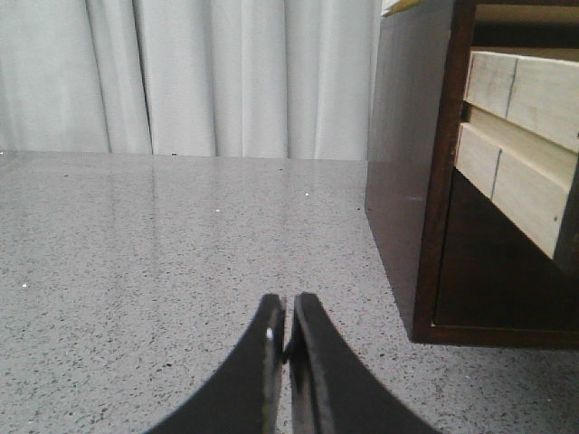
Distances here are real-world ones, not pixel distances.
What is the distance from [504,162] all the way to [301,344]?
136 mm

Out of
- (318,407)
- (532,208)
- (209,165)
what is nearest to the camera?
(318,407)

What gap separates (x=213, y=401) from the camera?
0.067 metres

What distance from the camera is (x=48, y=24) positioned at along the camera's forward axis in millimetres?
682

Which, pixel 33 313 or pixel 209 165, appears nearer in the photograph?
pixel 33 313

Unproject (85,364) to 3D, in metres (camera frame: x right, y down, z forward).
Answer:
(-0.117, 0.095, 0.259)

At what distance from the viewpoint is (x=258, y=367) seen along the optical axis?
0.255 ft

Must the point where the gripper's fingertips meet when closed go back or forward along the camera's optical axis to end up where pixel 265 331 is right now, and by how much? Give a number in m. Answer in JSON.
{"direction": "back", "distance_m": 0.026}

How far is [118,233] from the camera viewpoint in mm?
439

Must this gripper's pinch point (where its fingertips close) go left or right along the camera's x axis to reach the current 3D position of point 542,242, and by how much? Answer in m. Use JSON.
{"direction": "right", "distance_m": 0.087}

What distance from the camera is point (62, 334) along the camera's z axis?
0.935 ft

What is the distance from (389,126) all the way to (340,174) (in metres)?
0.290

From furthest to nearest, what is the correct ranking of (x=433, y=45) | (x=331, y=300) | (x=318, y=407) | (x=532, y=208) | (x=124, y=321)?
(x=331, y=300) → (x=124, y=321) → (x=433, y=45) → (x=532, y=208) → (x=318, y=407)

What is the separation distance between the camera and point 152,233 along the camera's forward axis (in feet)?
1.445

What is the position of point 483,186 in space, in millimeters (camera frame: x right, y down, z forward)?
(89, -6, 207)

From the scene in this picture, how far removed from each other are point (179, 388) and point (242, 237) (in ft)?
0.669

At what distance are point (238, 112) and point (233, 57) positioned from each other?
8.5cm

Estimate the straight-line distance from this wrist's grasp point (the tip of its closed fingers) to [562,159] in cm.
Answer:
10.6

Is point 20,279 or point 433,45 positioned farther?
point 20,279

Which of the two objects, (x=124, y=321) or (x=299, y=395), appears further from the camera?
(x=124, y=321)

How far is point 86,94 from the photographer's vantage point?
719 millimetres

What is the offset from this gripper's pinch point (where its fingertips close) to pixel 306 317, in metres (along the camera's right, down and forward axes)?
(0.004, -0.007, -0.020)

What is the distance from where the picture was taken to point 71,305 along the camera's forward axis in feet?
1.043

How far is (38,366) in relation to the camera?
25.6cm

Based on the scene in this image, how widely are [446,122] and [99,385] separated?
0.234 meters

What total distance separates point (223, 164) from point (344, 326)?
17.92 inches

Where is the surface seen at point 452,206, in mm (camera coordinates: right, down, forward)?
(92, 4, 252)
